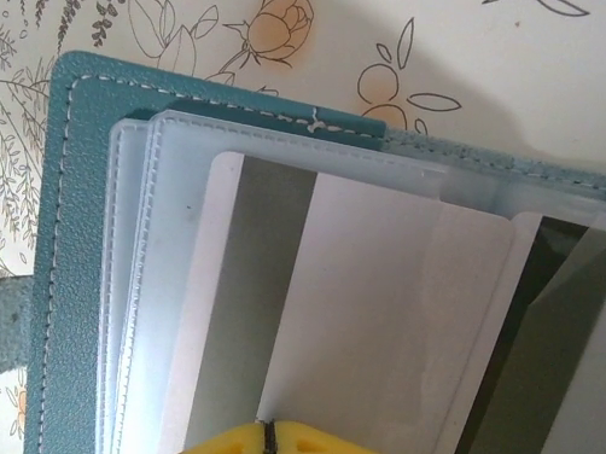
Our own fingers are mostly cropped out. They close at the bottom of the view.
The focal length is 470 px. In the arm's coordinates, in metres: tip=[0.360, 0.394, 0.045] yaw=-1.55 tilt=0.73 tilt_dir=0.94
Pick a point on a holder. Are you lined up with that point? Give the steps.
Holder: at (73, 277)
Where the gripper would land if lowered vertically: (335, 406)
Gap right in the picture ≈ -0.025 m
Gap up in the picture ≈ 0.035 m
Picture right, in the arm's axes = (cos(yaw), sin(yaw)) = (cos(-1.55), sin(-1.55)) = (0.021, -1.000)
Picture up, in the arm's axes = (-sin(yaw), cos(yaw)) = (1.000, 0.021)
Move = gap right * picture right + gap up * picture up = -0.025 * (0.021, -1.000) + 0.035 * (1.000, 0.021) = (0.034, 0.026) m
Target = tip + move = (0.360, 0.394) + (0.034, 0.026) = (0.394, 0.420) m
Length of the move = sqrt(0.034^2 + 0.026^2) = 0.043 m
Lined up (within 0.02 m)? 0.043 >= 0.02, so no
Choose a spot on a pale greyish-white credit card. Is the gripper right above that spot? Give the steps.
Pale greyish-white credit card: at (394, 313)
Where the gripper would land if lowered vertically: (335, 406)
Gap right in the picture ≈ 0.025 m
Gap up in the picture ≈ 0.027 m
Picture right, in the arm's axes = (cos(yaw), sin(yaw)) = (cos(-1.55), sin(-1.55)) = (0.021, -1.000)
Picture up, in the arm's axes = (-sin(yaw), cos(yaw)) = (1.000, 0.021)
Move = gap right * picture right + gap up * picture up = 0.025 * (0.021, -1.000) + 0.027 * (1.000, 0.021) = (0.028, -0.024) m
Target = tip + move = (0.360, 0.394) + (0.028, -0.024) = (0.388, 0.370) m
Length of the move = sqrt(0.028^2 + (-0.024)^2) = 0.037 m
Lined up (within 0.02 m)? 0.037 >= 0.02, so no
